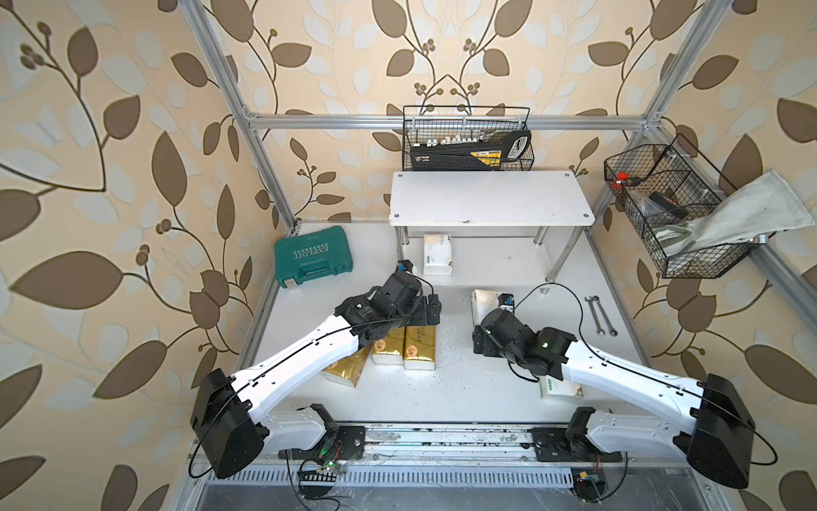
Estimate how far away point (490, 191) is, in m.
0.824
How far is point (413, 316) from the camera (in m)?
0.676
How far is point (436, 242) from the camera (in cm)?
100.9
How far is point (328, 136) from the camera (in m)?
0.990
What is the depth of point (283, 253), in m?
1.074
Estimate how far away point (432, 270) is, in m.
0.970
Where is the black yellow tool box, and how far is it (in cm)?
(483, 152), 82.4 cm
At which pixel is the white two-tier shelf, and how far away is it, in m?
(492, 197), 0.805 m
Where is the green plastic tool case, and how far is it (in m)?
(324, 253), 1.069 m
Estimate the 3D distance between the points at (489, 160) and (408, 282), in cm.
45.9
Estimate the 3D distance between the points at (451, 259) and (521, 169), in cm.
34.3
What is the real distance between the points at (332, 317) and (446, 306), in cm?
53.2
